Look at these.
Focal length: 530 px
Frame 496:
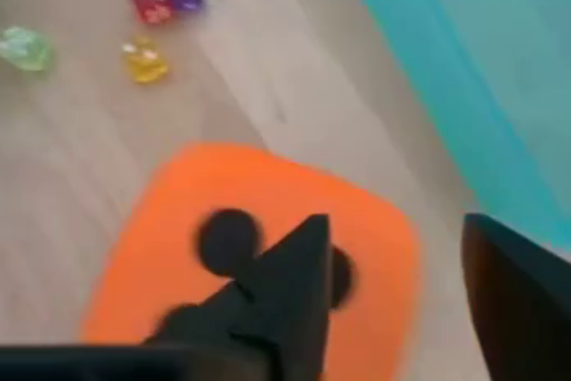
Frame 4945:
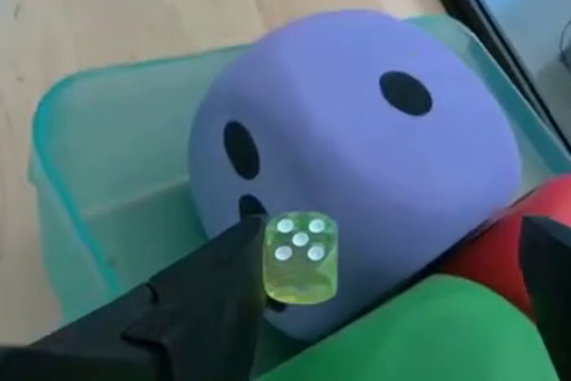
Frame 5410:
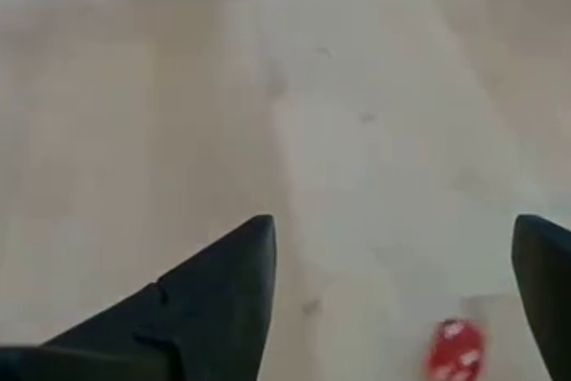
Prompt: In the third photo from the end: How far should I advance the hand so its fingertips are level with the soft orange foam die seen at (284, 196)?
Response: ~1.4 inches.

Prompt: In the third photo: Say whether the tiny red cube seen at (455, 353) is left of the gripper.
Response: No.

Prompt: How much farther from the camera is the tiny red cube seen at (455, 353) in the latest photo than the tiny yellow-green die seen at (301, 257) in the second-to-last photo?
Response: 1.8 inches.

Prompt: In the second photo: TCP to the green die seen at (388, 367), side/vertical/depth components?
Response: Left: 0.0 inches / down: 1.2 inches / back: 0.2 inches.

